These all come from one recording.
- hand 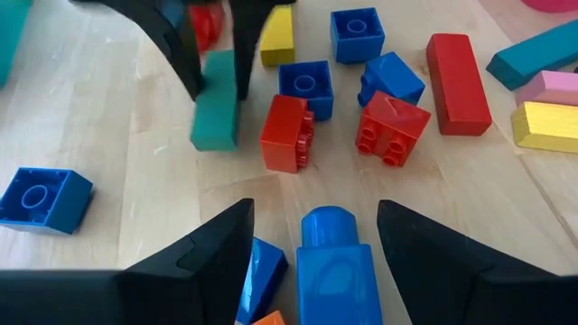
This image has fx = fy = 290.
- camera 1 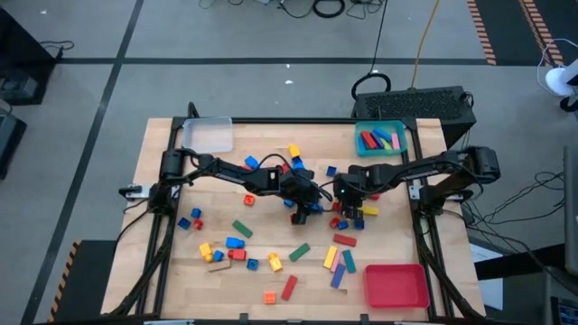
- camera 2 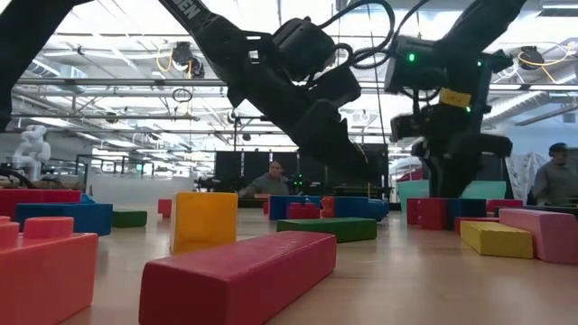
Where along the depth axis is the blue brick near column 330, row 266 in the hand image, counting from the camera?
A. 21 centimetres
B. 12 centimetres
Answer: B
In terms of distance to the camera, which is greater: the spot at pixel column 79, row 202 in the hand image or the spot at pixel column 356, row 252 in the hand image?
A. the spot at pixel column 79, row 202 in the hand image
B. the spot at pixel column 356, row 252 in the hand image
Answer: A
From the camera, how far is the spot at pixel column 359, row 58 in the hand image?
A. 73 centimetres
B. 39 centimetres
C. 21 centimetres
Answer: C
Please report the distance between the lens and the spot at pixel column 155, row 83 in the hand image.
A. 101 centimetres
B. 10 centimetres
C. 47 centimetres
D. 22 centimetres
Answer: D
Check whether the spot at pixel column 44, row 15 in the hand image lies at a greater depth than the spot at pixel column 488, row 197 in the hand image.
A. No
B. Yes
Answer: B
